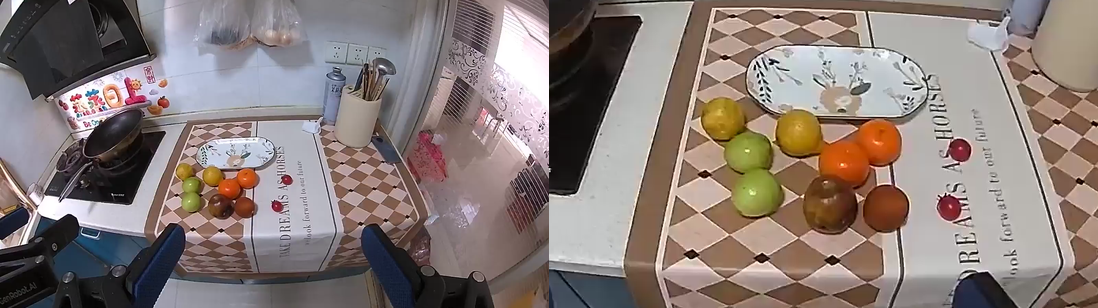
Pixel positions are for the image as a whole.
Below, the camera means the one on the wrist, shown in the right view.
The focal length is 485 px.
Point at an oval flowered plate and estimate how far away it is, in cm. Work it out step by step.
Pixel: (796, 64)
Opposite edges: (745, 77), (928, 87)
Span in the image = √((928 − 745)² + (87 − 77)²) = 183 px
True span ≈ 28.3 cm
Depth = focal length × true span ÷ span in the image = 485 × 28.3 ÷ 183 = 75.0 cm
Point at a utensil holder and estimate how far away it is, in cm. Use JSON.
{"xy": [1084, 32], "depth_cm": 65.2}
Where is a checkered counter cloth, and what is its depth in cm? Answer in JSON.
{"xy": [749, 277], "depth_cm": 55.4}
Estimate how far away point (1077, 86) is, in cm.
72.2
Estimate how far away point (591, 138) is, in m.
0.694
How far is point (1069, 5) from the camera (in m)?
0.657
